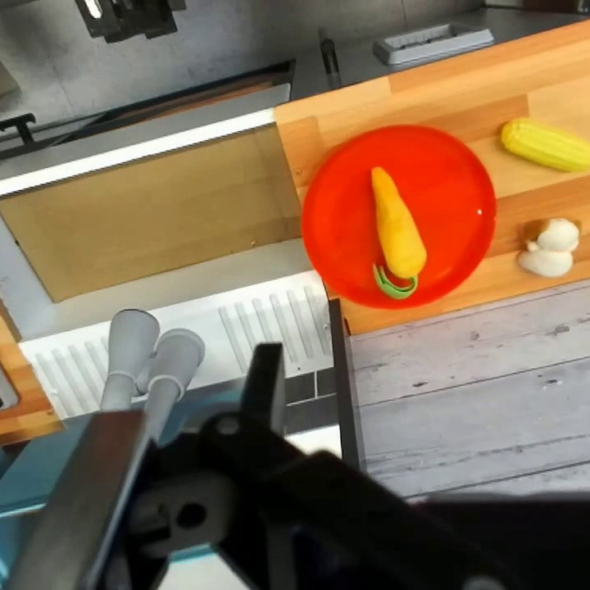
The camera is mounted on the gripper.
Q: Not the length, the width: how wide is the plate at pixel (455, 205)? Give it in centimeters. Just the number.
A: 18.0
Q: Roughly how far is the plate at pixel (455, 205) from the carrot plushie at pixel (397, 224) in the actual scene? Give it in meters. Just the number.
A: 0.066
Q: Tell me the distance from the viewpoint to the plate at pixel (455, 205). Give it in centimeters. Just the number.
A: 56.7
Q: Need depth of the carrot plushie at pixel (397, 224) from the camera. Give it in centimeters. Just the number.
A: 54.0
